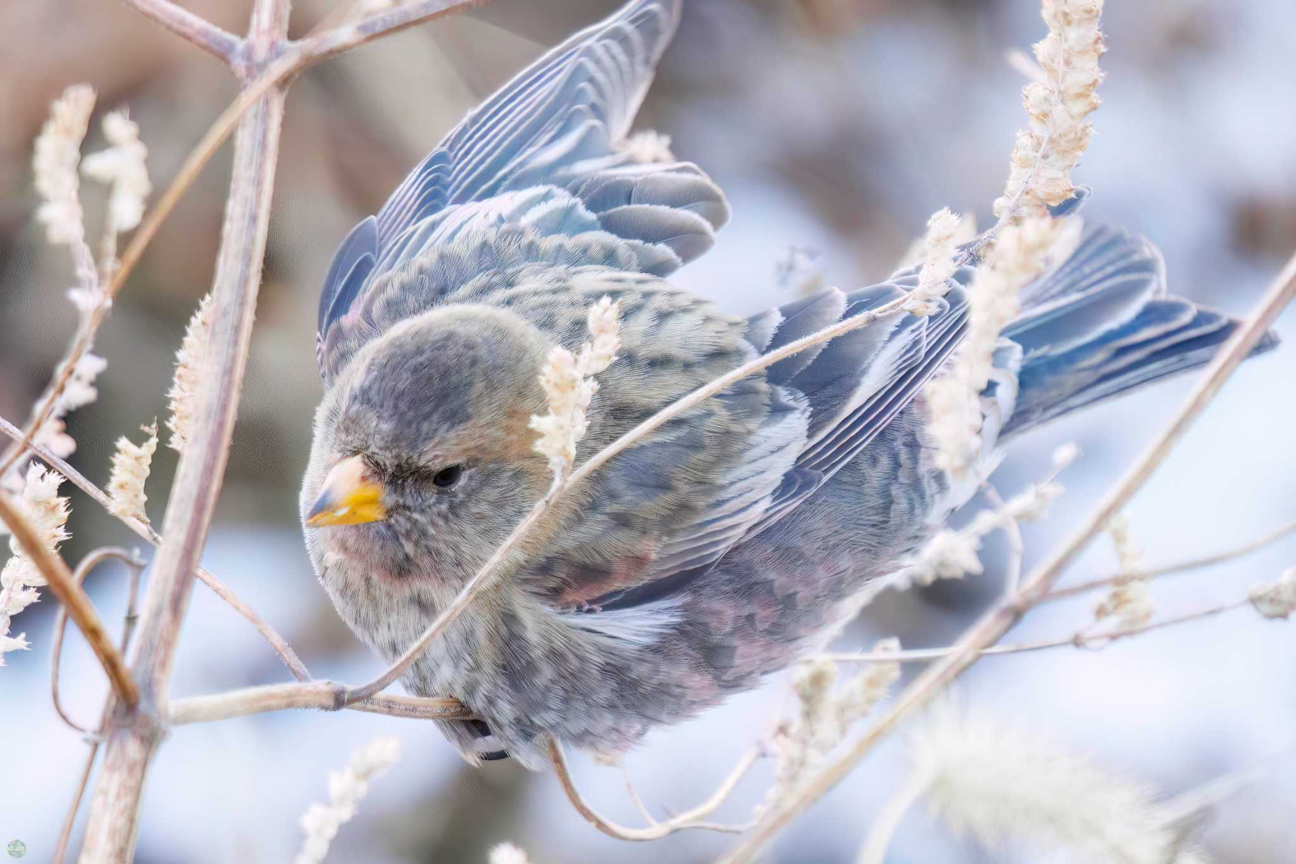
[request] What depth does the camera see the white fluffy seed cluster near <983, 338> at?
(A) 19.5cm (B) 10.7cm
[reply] A
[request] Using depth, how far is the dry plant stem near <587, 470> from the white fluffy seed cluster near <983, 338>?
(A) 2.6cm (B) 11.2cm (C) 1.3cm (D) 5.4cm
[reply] D
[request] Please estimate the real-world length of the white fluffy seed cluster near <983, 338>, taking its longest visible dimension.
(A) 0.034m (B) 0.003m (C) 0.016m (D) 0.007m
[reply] A
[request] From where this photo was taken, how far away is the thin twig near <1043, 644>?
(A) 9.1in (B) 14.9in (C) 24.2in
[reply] A
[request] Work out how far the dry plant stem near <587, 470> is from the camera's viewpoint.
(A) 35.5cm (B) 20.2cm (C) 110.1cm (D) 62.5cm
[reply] B
